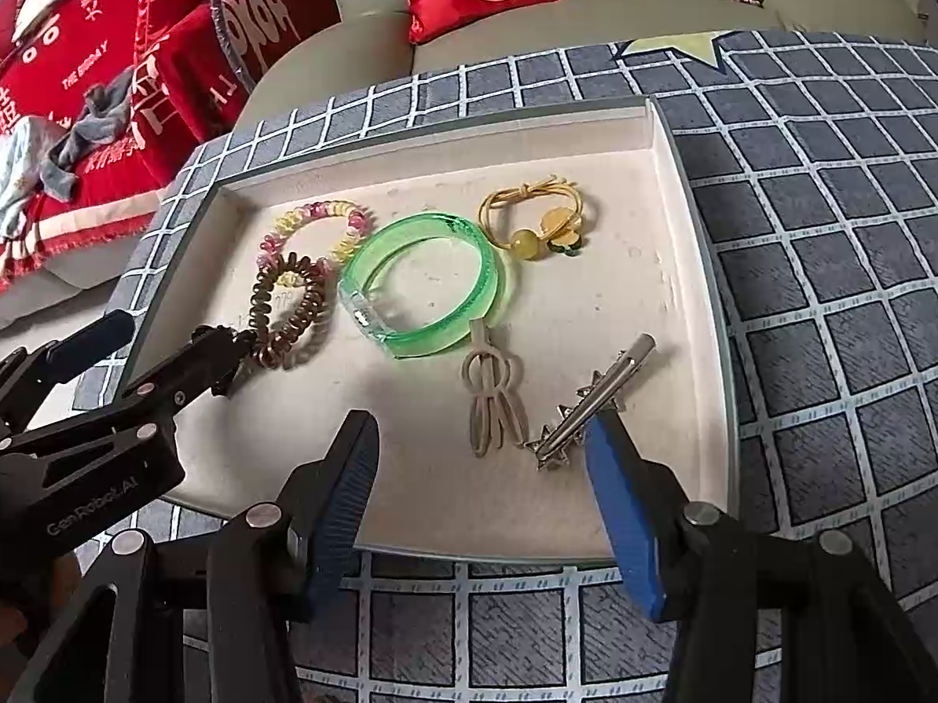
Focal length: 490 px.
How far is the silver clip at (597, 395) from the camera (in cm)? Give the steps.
Actual size ≈ 6.2 cm
Endpoints: (537, 463), (651, 336)
Size in the image = √((651 − 537)² + (463 − 336)²) = 171 px
Distance = focal length × actual size / size in the image = 490 × 6.2 / 171 = 17.8 cm
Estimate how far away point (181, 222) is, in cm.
35.6
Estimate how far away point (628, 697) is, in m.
0.114
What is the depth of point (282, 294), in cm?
25.4
